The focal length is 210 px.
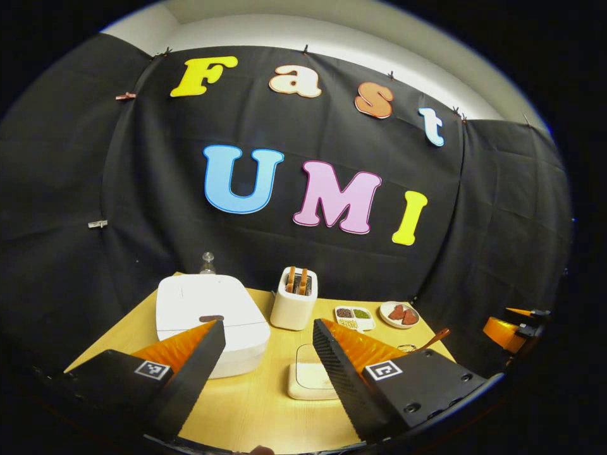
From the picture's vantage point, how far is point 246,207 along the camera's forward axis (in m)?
0.797

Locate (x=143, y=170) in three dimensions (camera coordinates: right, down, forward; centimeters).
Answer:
(-69.7, -30.4, 65.9)

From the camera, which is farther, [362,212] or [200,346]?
[362,212]

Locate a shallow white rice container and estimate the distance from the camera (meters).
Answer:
[310,378], 0.387 meters

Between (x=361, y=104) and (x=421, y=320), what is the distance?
3.851ft

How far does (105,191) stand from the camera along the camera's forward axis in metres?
0.580

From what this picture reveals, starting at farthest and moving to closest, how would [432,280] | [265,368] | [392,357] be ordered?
[432,280], [265,368], [392,357]

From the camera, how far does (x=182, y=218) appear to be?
2.456ft

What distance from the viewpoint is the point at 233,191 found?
2.559 feet

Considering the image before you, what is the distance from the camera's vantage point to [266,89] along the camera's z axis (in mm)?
699

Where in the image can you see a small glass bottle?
(207, 263)

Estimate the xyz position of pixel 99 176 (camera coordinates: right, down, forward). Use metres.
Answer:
(-0.901, -0.282, 0.531)

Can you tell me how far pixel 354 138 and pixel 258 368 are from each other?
1.014 m

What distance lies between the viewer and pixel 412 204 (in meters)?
0.917

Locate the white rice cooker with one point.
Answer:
[207,316]

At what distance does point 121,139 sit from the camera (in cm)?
57.1

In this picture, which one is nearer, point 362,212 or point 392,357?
point 392,357

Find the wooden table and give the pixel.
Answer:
(252,411)

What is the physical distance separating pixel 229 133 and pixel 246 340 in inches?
32.82

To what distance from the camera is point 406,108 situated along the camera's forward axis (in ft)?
2.551

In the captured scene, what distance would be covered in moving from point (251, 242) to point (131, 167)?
0.710 m
